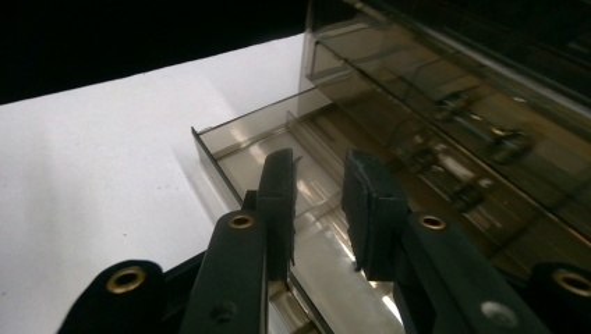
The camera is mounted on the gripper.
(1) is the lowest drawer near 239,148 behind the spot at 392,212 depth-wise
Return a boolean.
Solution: true
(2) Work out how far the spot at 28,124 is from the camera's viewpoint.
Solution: 0.211 m
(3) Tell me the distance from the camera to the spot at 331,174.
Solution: 0.199 m
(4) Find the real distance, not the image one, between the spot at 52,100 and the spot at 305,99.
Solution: 0.193 m
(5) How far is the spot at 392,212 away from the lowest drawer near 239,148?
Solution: 0.148 m
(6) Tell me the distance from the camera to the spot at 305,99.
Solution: 0.211 m
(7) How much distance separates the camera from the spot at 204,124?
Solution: 0.224 m
